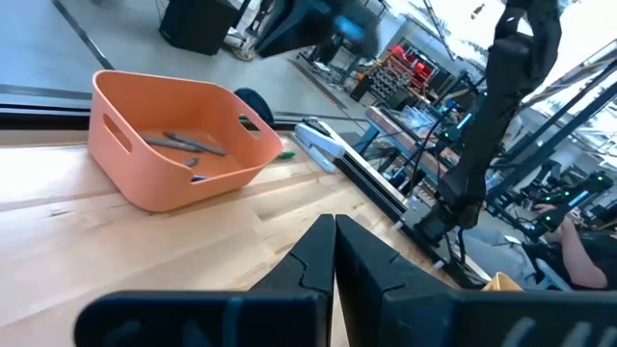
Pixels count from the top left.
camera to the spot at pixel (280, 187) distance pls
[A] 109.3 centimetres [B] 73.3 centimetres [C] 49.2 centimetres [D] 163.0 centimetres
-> C
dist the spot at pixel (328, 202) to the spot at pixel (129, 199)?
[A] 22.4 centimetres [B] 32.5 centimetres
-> B
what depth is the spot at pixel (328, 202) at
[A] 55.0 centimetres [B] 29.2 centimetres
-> A
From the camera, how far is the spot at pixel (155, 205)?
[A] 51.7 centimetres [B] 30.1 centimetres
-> B
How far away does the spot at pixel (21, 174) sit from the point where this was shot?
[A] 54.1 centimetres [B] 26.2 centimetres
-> B
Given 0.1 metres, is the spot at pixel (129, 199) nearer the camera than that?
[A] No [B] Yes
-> A
